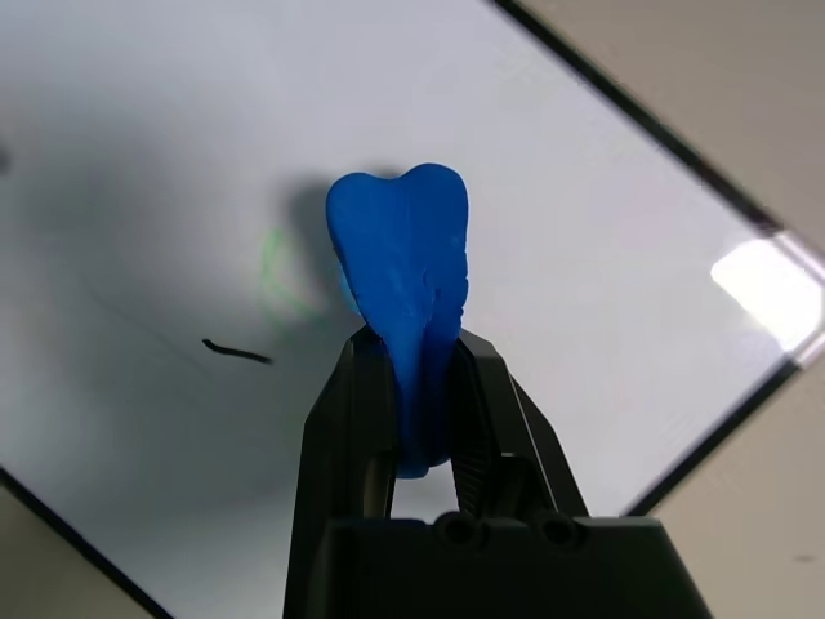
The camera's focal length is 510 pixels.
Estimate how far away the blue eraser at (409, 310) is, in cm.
12.0
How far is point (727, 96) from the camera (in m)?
0.163
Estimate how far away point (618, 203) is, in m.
0.164
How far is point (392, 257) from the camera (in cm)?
11.5
